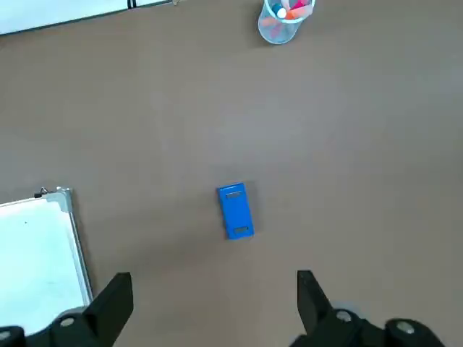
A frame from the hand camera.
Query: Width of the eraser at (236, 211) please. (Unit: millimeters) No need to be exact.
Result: roughly 58 mm
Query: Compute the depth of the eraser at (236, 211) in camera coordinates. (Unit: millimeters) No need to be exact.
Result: roughly 558 mm
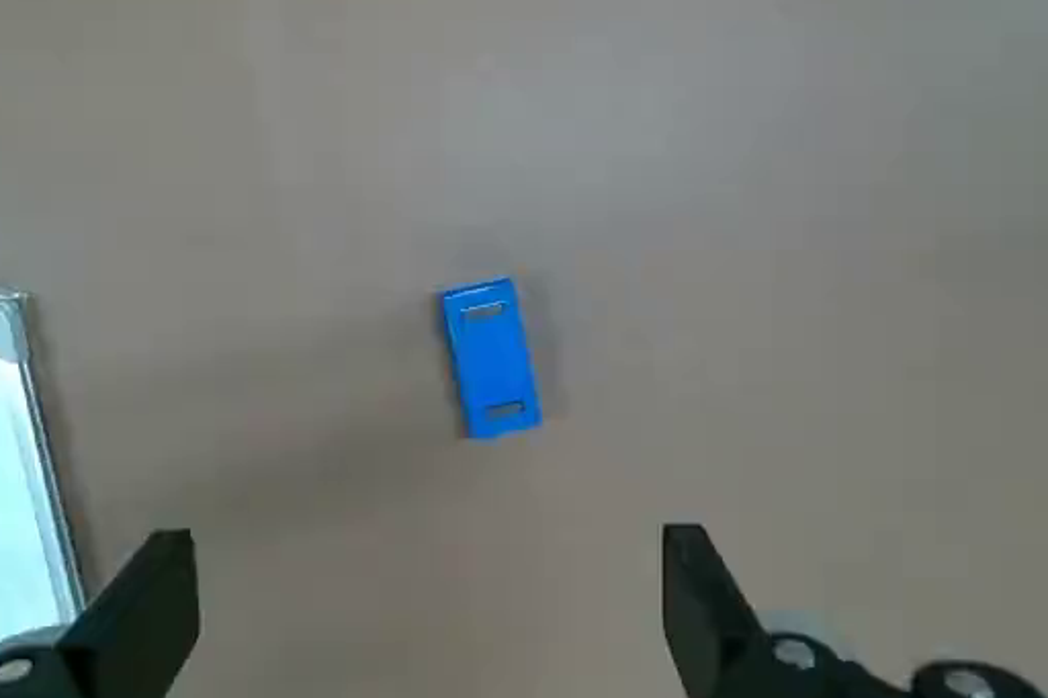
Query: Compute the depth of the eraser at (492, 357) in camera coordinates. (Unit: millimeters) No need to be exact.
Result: roughly 559 mm
